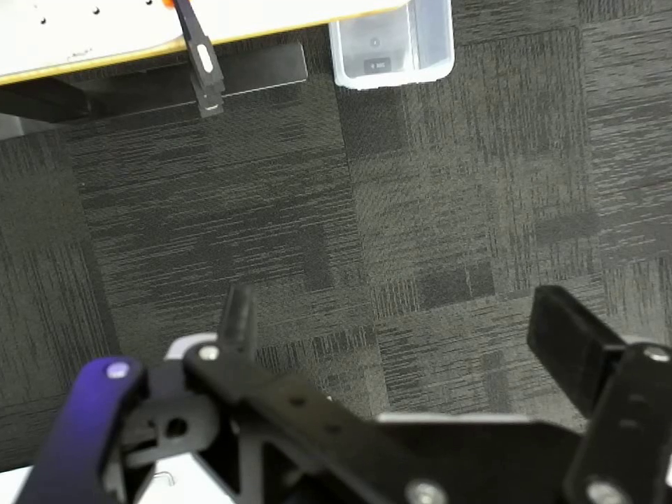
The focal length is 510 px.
The surface at (486, 317) is at a depth of 4.6 ft.
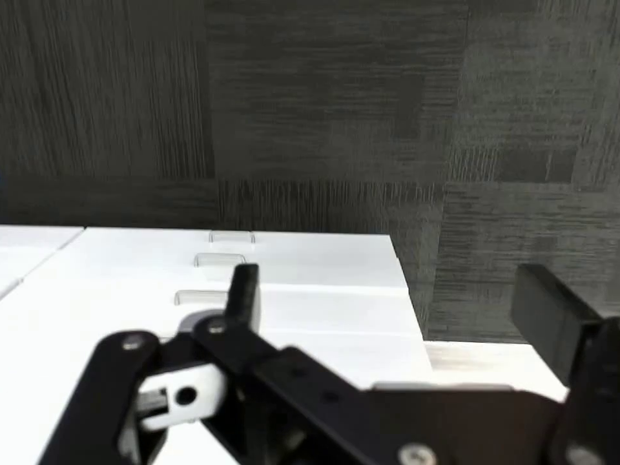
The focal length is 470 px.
The surface at (32, 42) is at a depth of 3.7 ft.
